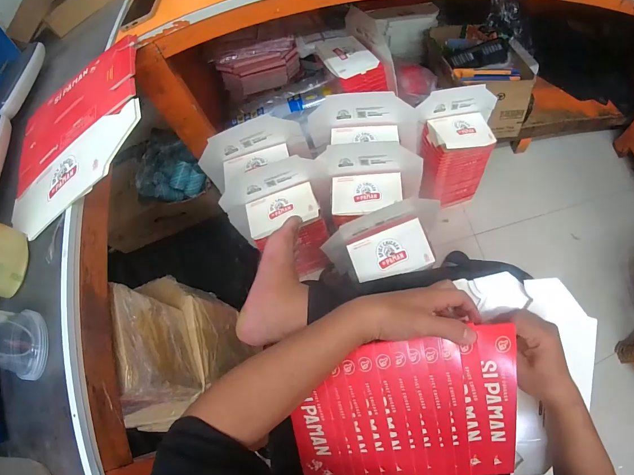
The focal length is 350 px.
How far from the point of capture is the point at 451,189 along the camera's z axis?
102.5 centimetres

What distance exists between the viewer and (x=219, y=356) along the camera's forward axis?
645 mm

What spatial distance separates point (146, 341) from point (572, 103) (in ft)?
5.108

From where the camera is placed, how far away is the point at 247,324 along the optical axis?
544mm

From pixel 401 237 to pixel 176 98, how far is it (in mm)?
585

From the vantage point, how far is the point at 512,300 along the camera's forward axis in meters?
0.415

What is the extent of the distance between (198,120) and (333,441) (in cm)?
70.9

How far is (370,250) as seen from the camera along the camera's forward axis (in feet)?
2.528

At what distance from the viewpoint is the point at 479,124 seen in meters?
0.855

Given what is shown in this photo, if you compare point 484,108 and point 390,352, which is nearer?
point 390,352

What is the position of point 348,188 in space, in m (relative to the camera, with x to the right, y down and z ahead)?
(0.078, -0.124, 0.880)

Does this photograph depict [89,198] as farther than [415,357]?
Yes

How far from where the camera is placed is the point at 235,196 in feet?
2.802

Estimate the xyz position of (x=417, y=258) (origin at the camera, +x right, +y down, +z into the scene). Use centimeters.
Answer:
(22.0, 4.4, 74.3)

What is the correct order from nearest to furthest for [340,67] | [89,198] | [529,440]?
[529,440] → [89,198] → [340,67]

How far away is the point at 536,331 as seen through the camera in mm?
321

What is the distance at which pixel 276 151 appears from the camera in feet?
2.929

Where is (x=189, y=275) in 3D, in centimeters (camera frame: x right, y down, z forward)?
(-44.8, 12.5, 115.8)

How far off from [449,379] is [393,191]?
1.892ft

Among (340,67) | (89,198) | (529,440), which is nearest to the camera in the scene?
(529,440)

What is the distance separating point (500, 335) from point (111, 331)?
1.583 feet

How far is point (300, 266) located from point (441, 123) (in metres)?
0.613
